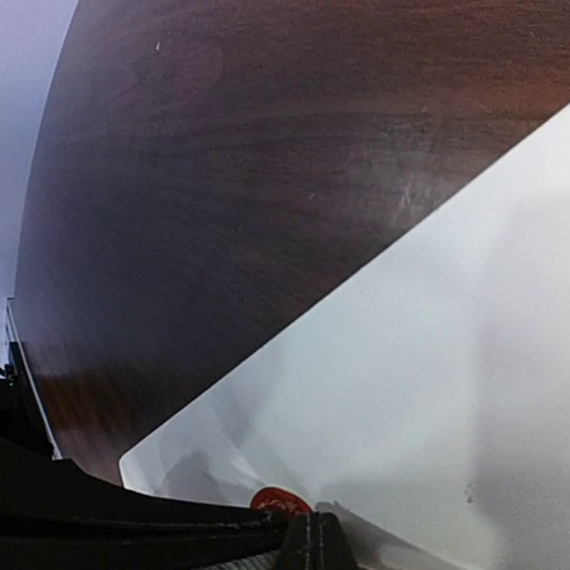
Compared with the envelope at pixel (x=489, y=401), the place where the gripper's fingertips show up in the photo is lower.
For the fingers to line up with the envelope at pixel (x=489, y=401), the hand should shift 3.1 centimetres right.
